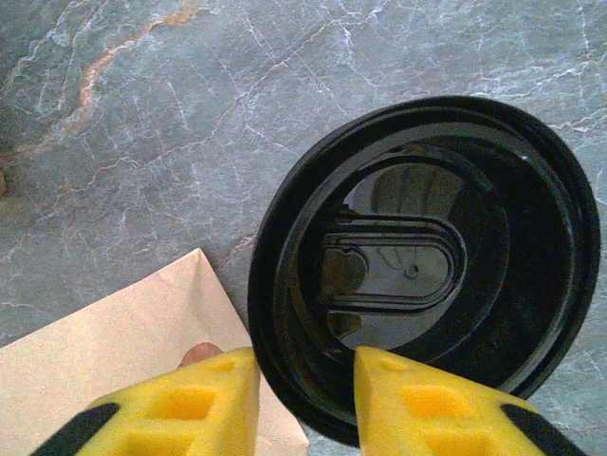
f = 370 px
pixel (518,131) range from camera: 88 mm
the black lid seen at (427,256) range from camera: 114 mm
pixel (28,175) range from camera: 199 mm
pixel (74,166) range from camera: 190 mm
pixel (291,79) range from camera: 152 mm
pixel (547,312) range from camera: 99 mm
